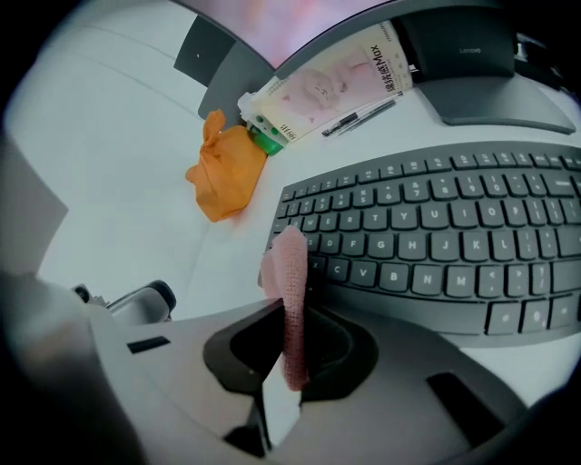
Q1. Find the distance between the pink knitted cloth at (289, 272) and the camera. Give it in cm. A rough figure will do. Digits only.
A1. 10

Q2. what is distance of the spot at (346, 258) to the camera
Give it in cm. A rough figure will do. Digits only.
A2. 9

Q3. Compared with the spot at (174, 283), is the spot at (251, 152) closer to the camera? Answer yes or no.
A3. Yes.

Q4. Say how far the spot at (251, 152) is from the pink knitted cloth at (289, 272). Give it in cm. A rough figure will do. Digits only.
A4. 33

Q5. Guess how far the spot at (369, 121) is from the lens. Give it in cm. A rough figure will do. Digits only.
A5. 15

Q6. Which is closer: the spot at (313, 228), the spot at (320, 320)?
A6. spot at (320, 320)

